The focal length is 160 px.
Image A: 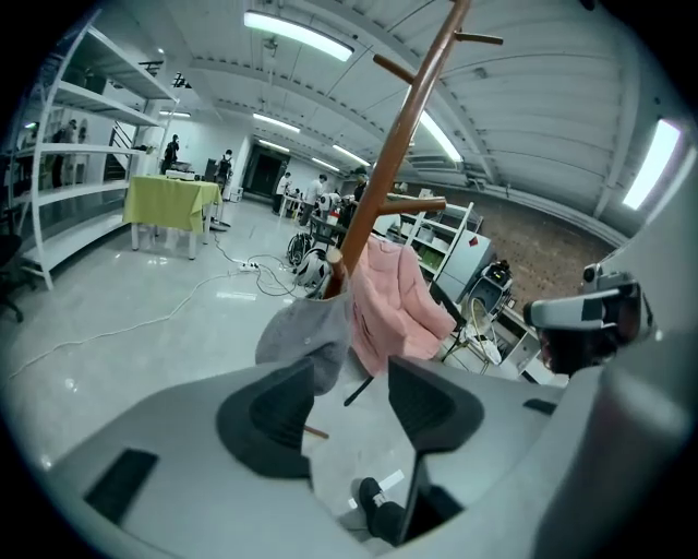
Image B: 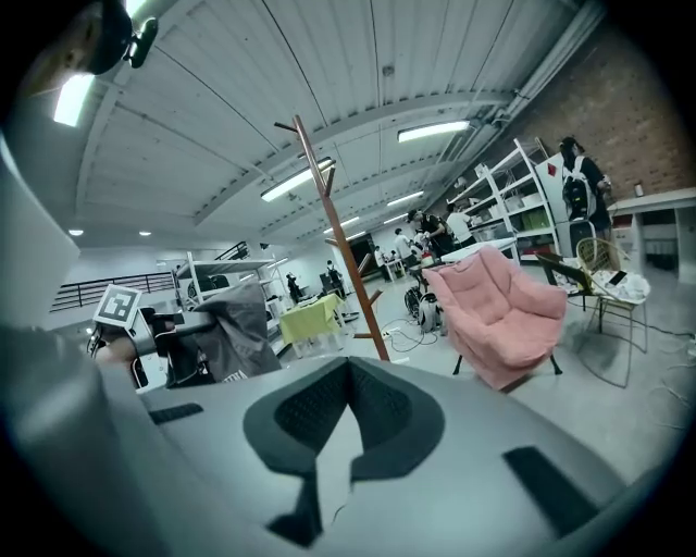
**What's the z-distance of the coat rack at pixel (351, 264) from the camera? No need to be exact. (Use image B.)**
roughly 0.5 metres

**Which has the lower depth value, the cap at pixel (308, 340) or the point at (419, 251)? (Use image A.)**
the cap at pixel (308, 340)

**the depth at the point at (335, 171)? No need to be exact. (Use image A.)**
roughly 4.9 metres

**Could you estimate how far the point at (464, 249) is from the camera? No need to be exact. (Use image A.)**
roughly 2.3 metres

